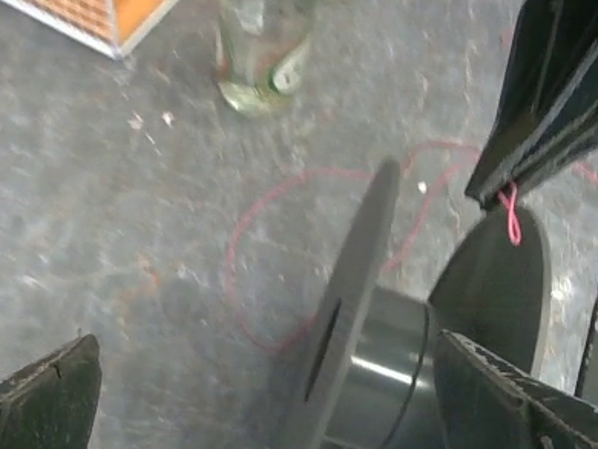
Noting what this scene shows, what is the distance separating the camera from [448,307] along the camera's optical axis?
12.06 inches

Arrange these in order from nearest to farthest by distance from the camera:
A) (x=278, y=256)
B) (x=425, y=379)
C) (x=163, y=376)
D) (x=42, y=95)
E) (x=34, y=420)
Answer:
(x=34, y=420), (x=425, y=379), (x=163, y=376), (x=278, y=256), (x=42, y=95)

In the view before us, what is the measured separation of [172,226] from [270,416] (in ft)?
0.492

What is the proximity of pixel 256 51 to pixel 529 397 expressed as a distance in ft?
1.141

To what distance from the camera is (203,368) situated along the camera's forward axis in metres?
0.384

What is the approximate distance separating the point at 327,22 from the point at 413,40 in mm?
77

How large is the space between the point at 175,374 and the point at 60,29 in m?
0.297

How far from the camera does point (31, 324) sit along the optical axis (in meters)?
0.380

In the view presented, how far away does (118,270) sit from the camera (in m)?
0.406

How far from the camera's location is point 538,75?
0.216 metres

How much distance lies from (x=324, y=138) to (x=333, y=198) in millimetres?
54

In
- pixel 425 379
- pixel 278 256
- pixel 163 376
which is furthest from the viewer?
pixel 278 256

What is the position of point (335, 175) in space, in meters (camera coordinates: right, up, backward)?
(0.027, 0.037, -0.467)

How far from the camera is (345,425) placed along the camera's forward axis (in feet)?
0.876

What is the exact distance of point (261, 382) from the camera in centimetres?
38.6

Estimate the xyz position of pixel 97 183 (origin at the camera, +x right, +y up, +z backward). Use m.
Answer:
(-0.146, 0.030, -0.434)

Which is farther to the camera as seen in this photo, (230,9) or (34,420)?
(230,9)

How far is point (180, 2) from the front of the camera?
0.524m

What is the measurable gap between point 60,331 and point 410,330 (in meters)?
0.234

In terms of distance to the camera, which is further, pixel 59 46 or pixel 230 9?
pixel 59 46

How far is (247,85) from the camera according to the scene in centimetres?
43.8

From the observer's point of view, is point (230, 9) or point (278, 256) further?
point (278, 256)

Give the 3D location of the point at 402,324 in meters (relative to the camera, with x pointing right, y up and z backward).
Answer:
(0.046, -0.045, -0.270)
